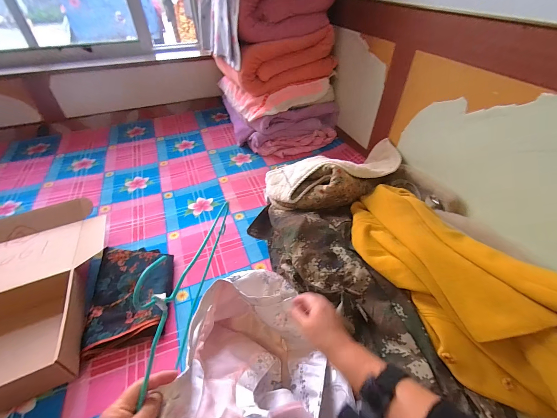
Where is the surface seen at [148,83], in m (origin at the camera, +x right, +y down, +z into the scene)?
(-0.731, -0.701, 1.513)

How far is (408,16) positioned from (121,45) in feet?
4.638

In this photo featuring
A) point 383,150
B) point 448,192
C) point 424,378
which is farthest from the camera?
point 383,150

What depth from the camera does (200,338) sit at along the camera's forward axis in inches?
18.84

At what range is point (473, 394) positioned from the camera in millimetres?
507

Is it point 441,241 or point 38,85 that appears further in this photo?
point 38,85

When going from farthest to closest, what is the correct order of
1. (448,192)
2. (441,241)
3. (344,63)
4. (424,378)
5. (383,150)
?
(344,63) → (383,150) → (448,192) → (441,241) → (424,378)

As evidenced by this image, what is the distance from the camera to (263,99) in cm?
116.9

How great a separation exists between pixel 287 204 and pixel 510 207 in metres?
0.564

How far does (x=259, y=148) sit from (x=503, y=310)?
101.7cm

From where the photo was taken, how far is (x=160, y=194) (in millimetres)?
1105

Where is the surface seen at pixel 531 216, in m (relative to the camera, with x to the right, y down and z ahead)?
(0.586, 0.018, 0.626)

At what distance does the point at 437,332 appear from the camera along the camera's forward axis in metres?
0.544

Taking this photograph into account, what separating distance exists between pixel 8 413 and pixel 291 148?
118.3cm

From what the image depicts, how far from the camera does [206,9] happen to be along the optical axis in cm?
125.2

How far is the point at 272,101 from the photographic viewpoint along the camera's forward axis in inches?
45.13

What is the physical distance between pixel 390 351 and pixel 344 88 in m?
1.062

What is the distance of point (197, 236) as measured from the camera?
0.926 metres

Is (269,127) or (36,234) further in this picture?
(269,127)

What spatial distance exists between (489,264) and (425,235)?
0.130 m

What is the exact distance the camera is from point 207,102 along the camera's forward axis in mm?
1620

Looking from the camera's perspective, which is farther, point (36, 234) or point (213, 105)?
point (213, 105)

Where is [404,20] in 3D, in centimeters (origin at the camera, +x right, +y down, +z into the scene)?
(39.1, -58.2, 83.4)
